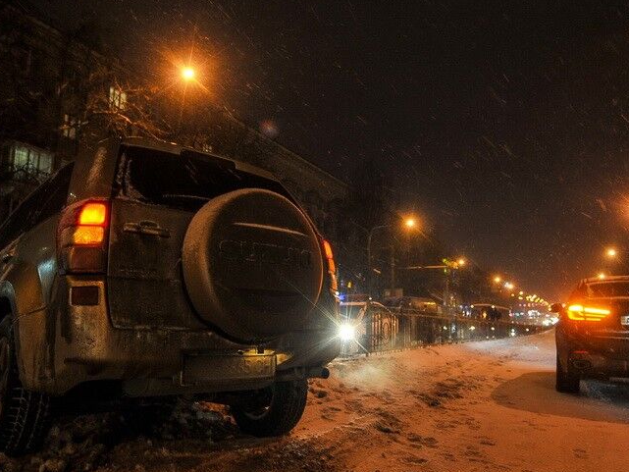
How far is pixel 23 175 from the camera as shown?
2996 centimetres

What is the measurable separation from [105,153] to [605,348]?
6.59 metres

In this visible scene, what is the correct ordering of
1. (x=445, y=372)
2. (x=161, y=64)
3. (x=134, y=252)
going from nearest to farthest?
1. (x=134, y=252)
2. (x=445, y=372)
3. (x=161, y=64)

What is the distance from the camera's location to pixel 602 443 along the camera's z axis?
5250mm

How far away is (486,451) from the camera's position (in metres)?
4.77

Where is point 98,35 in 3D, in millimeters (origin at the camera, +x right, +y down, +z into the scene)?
(-8831, -8163, 22671)

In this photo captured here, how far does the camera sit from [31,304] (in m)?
3.21

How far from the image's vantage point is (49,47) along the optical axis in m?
32.7

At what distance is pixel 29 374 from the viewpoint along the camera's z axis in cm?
306

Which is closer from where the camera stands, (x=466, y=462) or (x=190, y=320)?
(x=190, y=320)

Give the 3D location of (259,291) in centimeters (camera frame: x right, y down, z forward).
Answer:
(-34, 34, 350)

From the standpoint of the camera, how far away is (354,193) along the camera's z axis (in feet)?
216

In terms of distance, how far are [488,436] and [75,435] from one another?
360 cm

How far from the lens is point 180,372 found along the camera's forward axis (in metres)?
3.24

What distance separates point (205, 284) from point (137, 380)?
0.63 m

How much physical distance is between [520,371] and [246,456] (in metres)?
9.10

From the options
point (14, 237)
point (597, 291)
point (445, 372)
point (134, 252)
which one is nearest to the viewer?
point (134, 252)

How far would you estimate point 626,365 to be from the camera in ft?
23.8

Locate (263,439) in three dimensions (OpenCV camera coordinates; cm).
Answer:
(-40, 154, 439)

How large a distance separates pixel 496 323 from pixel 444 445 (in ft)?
110

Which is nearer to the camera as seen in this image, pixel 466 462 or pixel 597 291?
pixel 466 462

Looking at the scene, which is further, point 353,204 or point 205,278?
point 353,204

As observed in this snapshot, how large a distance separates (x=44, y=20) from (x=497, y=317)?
36.8 meters
